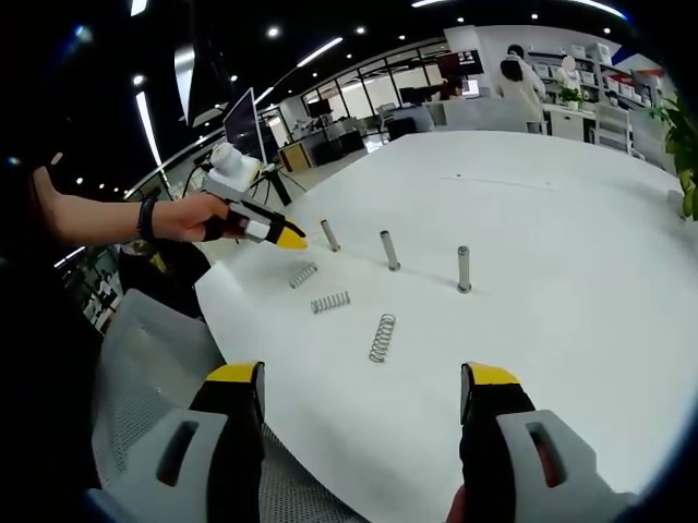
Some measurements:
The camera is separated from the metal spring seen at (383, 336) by 23.8 cm.
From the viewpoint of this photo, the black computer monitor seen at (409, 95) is 414.2 cm away.
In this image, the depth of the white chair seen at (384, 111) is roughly 454.6 cm.
